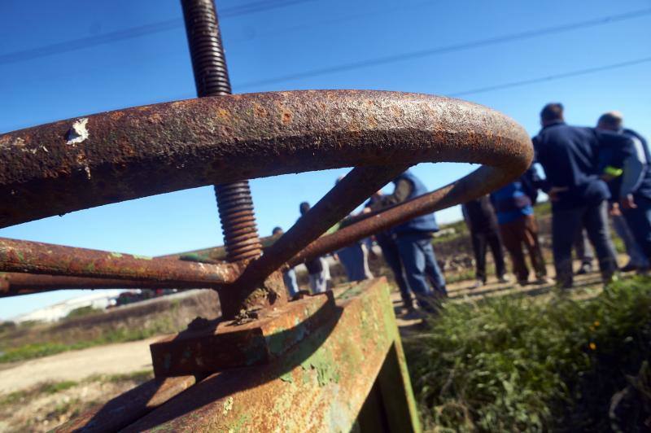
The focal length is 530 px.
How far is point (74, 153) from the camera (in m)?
1.544
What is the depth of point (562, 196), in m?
4.983
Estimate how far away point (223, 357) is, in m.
2.131
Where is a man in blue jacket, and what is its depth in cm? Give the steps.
Pixel: (574, 190)
Endpoints: (558, 103), (605, 281)
Apparent span = √((605 - 558)² + (281 - 103)²) = 184 px
True span ≈ 172.0 cm
Depth = focal length × true span / apparent span = 530 × 172.0 / 184 = 495.4 cm
